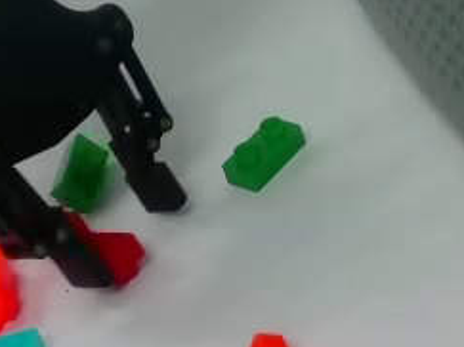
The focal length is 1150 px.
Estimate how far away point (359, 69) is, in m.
0.481
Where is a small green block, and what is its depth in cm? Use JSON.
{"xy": [275, 143], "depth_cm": 44.2}
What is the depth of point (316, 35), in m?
0.513
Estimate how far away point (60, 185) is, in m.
0.458
